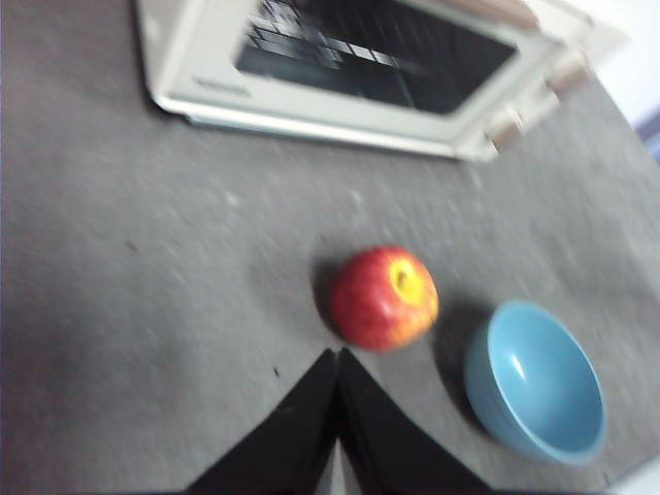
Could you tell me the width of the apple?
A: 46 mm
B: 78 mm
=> B
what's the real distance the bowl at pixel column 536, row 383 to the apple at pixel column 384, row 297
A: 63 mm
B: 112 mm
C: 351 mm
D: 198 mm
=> D
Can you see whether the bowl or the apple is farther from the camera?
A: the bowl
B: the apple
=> A
